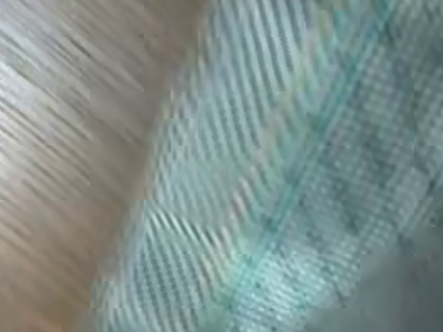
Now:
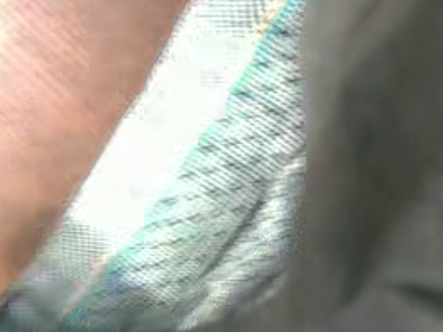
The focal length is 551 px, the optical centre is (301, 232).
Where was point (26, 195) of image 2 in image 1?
out of view
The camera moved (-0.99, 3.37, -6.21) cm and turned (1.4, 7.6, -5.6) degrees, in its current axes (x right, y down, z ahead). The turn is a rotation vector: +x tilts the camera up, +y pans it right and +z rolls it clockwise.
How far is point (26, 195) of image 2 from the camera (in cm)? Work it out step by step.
In image 1: out of view, so can't triangulate
Depth ≈ 17.9 cm
